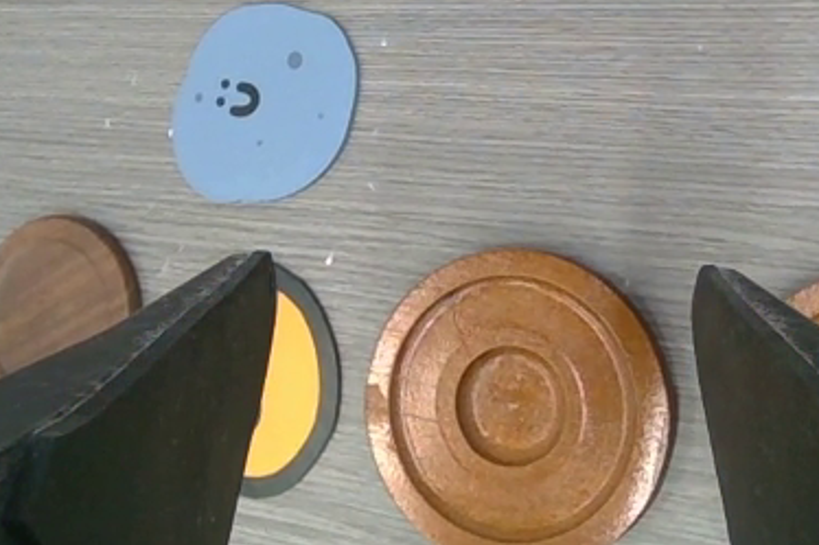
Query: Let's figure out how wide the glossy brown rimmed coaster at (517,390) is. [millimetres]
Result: 109
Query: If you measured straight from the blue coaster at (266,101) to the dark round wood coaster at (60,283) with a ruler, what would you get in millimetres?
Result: 122
